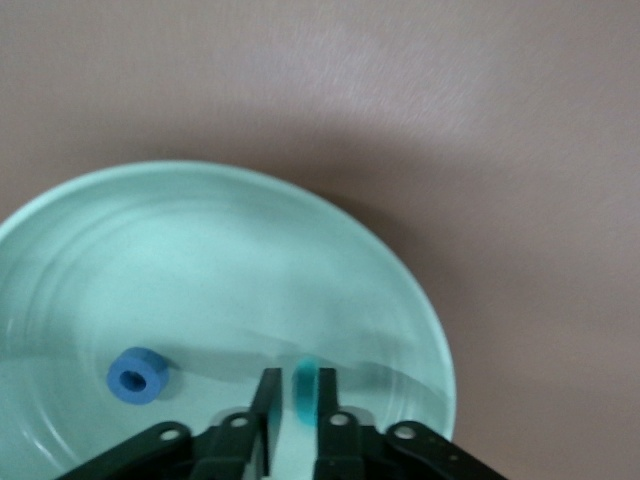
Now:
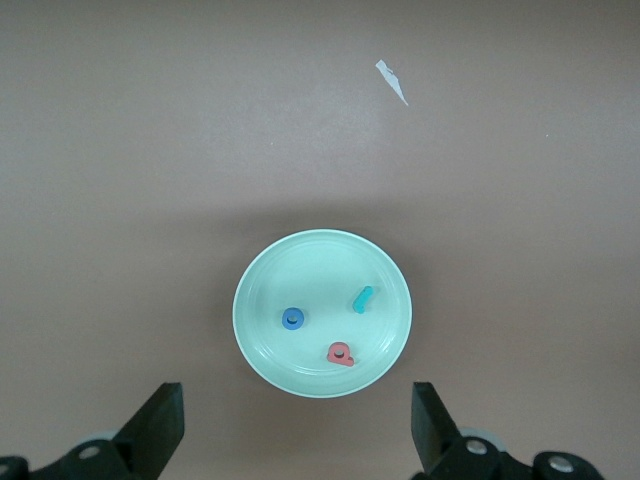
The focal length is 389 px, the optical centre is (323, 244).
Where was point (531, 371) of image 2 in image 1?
out of view
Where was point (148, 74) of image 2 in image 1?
out of view
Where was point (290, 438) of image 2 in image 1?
out of view
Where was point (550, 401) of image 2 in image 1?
out of view
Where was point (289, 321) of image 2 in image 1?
[129, 378]
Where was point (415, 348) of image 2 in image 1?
out of view
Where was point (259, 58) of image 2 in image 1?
out of view
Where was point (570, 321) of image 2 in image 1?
out of view
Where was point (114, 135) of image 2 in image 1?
out of view
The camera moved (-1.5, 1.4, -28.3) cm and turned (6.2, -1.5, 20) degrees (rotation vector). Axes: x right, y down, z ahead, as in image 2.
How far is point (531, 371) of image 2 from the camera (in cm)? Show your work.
In image 1: out of view, so can't triangulate
Depth ≈ 48.1 cm
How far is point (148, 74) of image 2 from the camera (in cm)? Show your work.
In image 1: out of view, so can't triangulate
Depth ≈ 40.0 cm
